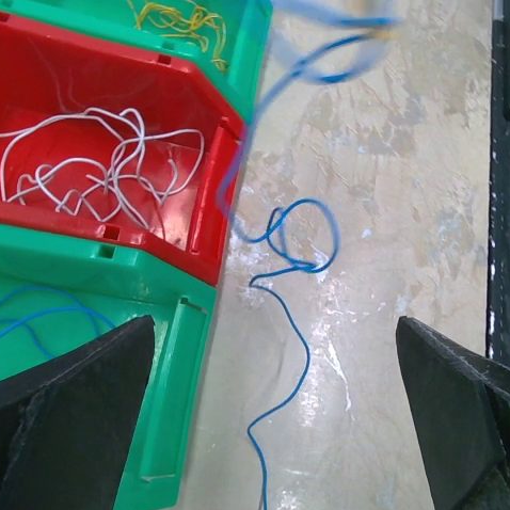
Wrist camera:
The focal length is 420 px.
How far left or right should I steer the arm to line up with the red plastic bin seen at x=20, y=72? Answer in a sentence.
Answer:
Seen from the wrist camera, the red plastic bin seen at x=20, y=72 is offset from the fingertips by 6.5 inches left.
The red plastic bin seen at x=20, y=72: how far in front of the fingers, along the direction the hand points? Answer in a sentence.
Answer:
In the gripper's forward direction, the gap from the tips to the red plastic bin seen at x=20, y=72 measures 7.1 inches.
